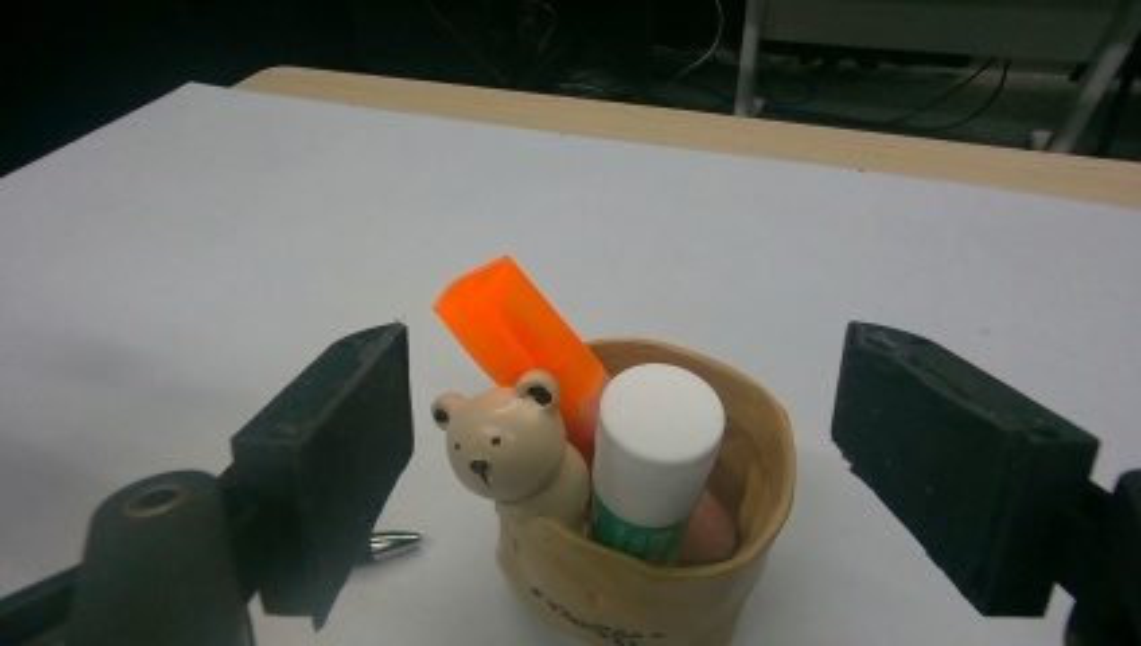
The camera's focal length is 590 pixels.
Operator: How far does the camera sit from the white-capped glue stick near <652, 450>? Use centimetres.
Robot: 11.2
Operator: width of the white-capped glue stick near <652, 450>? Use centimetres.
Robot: 2.4
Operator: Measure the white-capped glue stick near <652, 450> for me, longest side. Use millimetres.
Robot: 44
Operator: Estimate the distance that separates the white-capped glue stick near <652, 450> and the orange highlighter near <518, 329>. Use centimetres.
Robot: 4.3
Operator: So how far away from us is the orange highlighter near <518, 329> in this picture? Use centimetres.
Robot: 13.5
